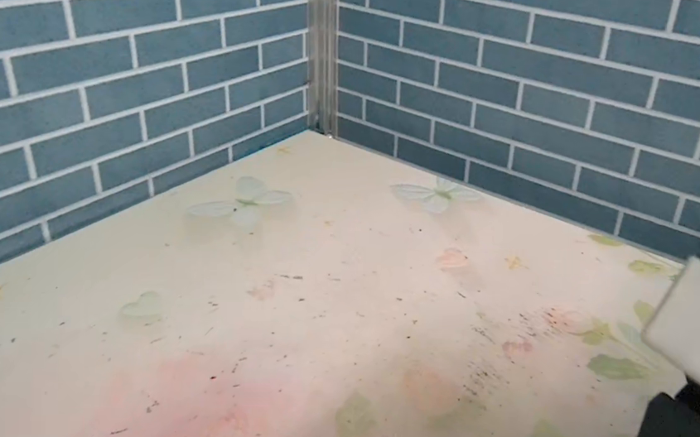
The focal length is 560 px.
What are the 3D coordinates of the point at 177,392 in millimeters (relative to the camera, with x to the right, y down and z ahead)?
(-121, 116, 433)

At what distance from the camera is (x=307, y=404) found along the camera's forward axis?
16.63 inches

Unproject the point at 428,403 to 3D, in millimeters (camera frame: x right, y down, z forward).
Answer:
(62, 127, 422)

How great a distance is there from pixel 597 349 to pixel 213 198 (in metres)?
0.431

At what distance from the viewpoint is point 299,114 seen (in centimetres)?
86.0

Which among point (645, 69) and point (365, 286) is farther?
point (645, 69)

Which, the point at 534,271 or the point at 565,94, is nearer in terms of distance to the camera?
the point at 534,271

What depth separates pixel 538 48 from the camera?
0.634m

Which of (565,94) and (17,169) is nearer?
(17,169)

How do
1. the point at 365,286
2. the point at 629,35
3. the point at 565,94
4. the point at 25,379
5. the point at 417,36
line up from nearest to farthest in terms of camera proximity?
the point at 25,379, the point at 365,286, the point at 629,35, the point at 565,94, the point at 417,36

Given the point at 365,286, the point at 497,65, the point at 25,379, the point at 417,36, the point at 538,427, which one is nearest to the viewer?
the point at 538,427

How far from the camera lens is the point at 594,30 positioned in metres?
0.586

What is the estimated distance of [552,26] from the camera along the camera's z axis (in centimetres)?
61.4

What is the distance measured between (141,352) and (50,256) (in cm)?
17.0

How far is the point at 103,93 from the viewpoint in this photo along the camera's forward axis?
0.610 m

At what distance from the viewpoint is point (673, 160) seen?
0.585 metres

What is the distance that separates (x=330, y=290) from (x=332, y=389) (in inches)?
4.22

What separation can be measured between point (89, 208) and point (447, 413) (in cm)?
44.3

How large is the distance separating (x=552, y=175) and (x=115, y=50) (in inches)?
20.53

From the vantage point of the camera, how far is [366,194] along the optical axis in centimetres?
67.5

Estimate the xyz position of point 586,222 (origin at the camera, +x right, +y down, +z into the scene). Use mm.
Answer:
(302, 5, 680)

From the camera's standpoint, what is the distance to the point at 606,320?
498 millimetres

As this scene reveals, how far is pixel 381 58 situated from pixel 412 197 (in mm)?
221
